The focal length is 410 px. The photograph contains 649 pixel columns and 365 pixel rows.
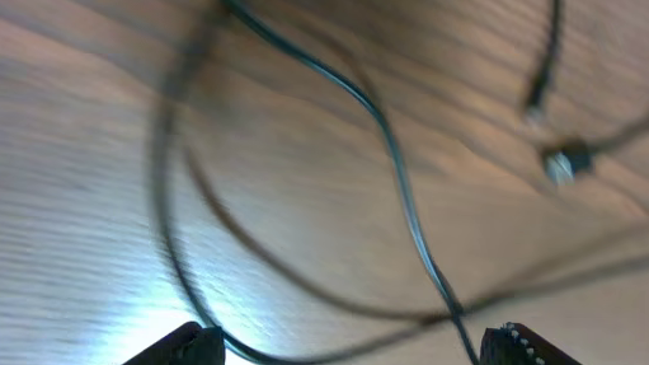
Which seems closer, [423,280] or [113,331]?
[113,331]

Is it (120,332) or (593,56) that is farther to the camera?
(593,56)

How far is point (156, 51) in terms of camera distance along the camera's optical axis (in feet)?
0.535

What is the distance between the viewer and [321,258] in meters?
0.192

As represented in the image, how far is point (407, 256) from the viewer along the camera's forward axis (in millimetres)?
204

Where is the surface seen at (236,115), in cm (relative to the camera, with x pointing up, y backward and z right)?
(2.7, -17.4, -3.6)

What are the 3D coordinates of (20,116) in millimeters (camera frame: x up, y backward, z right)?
(23, -155, -108)

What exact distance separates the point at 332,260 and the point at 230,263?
0.046 meters

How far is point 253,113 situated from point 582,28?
0.588 feet

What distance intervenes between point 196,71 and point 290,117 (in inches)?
1.60

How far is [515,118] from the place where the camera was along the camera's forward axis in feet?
0.687

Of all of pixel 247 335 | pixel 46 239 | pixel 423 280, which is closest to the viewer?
pixel 46 239

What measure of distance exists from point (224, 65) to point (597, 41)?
0.197m

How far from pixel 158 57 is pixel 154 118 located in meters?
0.023

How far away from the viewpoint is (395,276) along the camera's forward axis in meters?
0.204

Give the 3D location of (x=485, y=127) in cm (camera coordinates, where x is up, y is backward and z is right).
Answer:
(2.8, -20.5, 8.2)

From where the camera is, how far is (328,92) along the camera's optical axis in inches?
7.17

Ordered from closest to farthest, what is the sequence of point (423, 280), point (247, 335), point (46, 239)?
point (46, 239)
point (247, 335)
point (423, 280)

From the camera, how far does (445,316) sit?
21.5cm

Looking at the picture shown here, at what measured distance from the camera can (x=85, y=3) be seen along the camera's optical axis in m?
0.155

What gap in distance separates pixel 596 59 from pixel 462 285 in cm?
14.4

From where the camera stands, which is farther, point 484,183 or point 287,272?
point 484,183

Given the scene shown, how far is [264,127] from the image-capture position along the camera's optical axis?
6.98 inches
